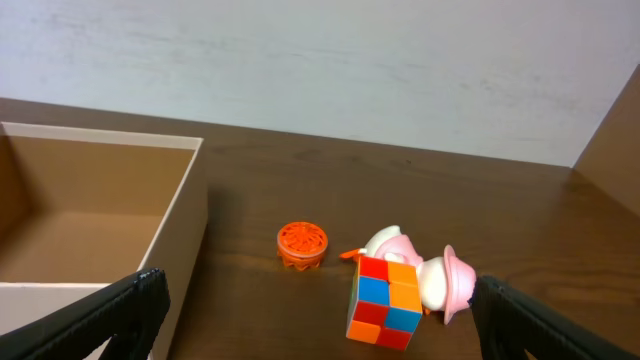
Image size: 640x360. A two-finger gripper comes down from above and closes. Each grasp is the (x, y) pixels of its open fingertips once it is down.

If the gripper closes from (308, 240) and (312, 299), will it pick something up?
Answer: No

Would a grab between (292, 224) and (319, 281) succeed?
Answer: Yes

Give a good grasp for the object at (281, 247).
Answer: [[268, 245], [335, 254]]

